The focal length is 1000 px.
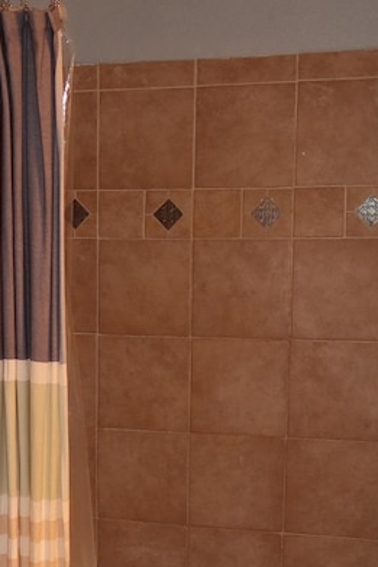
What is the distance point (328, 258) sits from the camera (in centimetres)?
303

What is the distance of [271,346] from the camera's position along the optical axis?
3.08 meters

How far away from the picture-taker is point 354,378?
119 inches

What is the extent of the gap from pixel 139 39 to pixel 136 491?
142cm

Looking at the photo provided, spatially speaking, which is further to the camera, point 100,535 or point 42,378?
point 100,535

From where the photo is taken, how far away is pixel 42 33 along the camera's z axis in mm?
2291

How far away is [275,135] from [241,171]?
0.14 m

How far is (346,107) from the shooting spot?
3019 mm

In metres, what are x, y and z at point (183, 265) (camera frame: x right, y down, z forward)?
(-0.02, -0.05, 3.13)

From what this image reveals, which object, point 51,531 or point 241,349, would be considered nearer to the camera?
point 51,531

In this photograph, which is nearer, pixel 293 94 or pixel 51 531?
pixel 51 531

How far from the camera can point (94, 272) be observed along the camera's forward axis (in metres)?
3.20

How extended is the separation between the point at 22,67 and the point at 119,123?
878 mm

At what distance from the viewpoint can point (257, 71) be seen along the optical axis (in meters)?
3.08

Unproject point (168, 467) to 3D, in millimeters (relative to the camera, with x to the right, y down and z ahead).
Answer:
(-64, 593, 3164)

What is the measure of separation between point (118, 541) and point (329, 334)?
97 centimetres

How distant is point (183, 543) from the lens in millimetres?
3154

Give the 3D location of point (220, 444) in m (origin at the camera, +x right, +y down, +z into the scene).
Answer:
(0.10, 0.51, 3.12)

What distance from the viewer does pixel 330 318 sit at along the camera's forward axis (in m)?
3.04

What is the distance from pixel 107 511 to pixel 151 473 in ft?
0.66

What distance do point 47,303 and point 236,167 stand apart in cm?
103
